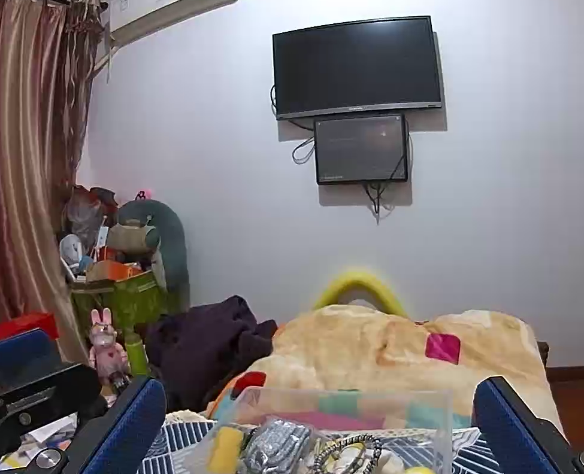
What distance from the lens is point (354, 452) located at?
0.933ft

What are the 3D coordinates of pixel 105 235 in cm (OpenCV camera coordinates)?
(-95.9, -2.9, 173.4)

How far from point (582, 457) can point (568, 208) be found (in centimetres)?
164.7

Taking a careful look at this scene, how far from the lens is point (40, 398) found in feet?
0.346

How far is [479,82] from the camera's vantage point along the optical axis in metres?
1.325

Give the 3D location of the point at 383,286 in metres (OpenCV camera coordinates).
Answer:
(0.399, 0.215, 1.573)

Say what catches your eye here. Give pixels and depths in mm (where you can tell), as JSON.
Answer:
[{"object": "beige blanket", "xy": [389, 349], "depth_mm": 789}, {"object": "braided ring", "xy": [347, 459]}, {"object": "grey sparkly pouch", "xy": [278, 447], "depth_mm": 304}, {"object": "yellow roll", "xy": [227, 449], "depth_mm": 309}]

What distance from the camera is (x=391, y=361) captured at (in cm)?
74.3

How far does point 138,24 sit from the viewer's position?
5.689 feet

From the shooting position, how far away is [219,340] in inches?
32.79

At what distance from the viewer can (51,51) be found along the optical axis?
163.1 centimetres

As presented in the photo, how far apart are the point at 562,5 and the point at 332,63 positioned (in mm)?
1157

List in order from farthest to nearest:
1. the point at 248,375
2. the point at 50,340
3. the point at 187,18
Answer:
the point at 187,18 → the point at 248,375 → the point at 50,340

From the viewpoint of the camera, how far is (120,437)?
0.268 feet

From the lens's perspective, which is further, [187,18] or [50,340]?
[187,18]

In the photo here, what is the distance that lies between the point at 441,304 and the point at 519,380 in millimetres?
895

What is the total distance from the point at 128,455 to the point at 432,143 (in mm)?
1556

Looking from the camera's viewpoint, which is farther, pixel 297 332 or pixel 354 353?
pixel 297 332
